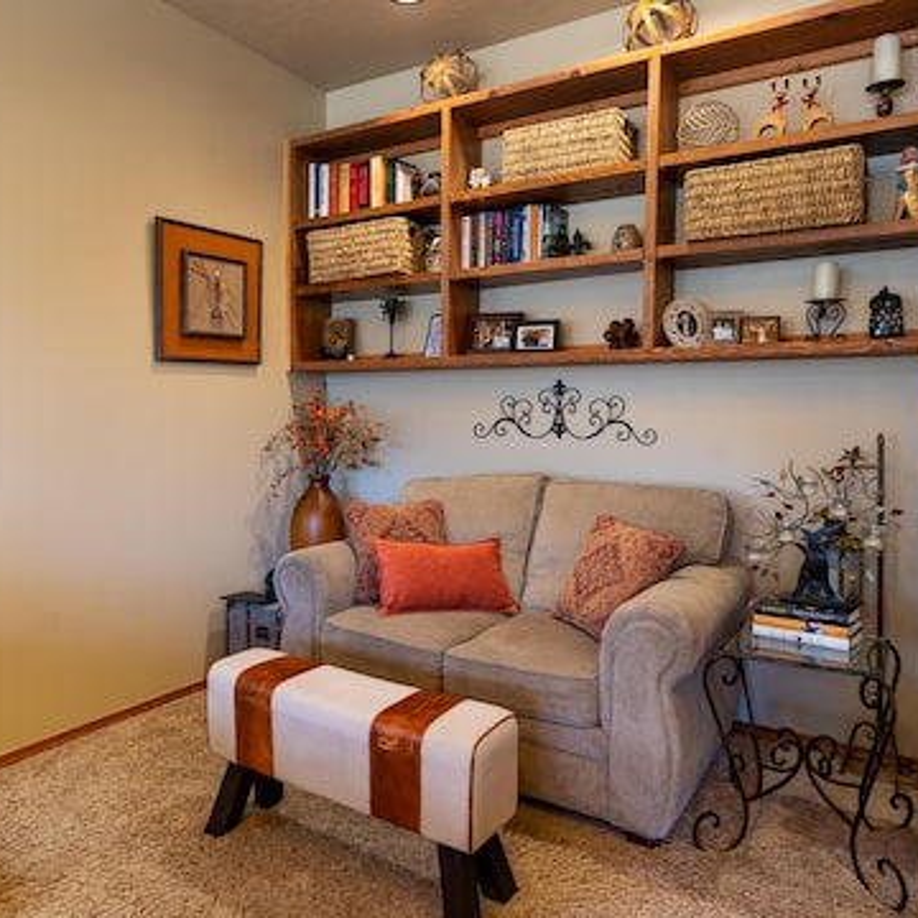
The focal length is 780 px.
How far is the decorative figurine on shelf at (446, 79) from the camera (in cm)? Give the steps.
Opposite edges: (419, 76), (481, 76)
True size ≈ 26.2 cm
Apparent size = 481 − 419 = 62 px
Depth = focal length × true size / apparent size = 780 × 26.2 / 62 = 329.6 cm
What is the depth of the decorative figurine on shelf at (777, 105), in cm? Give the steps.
Opposite edges: (781, 79), (769, 137)
True size ≈ 20.6 cm
Apparent size = √((781 − 769)² + (137 − 79)²) = 59 px
Depth = focal length × true size / apparent size = 780 × 20.6 / 59 = 272.3 cm
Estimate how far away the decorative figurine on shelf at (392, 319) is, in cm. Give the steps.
Opposite edges: (393, 295), (393, 357)
True size ≈ 29.1 cm
Apparent size = 357 − 295 = 62 px
Depth = focal length × true size / apparent size = 780 × 29.1 / 62 = 366.1 cm
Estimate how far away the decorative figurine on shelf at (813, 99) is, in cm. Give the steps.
Opposite edges: (816, 74), (815, 129)
True size ≈ 18.3 cm
Apparent size = √((816 − 815)² + (129 − 74)²) = 55 px
Depth = focal length × true size / apparent size = 780 × 18.3 / 55 = 259.5 cm
